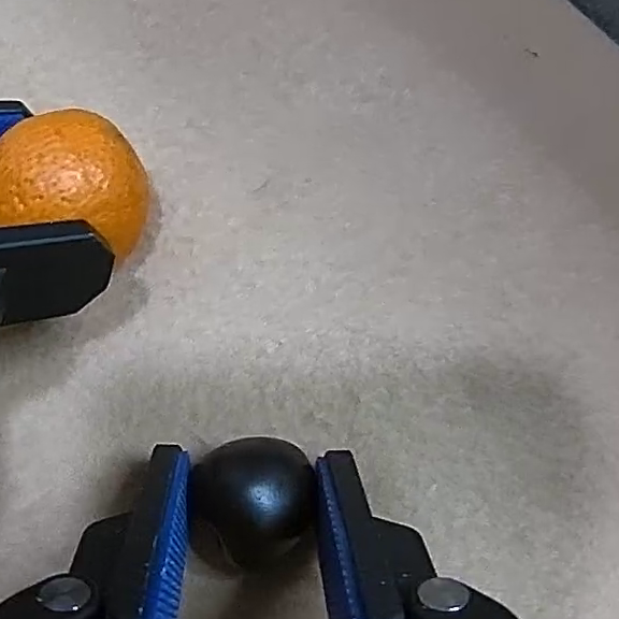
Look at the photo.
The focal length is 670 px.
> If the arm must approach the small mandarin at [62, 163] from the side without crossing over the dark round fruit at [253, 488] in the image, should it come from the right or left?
left
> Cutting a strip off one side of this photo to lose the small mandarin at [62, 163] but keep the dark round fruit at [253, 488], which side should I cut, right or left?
left
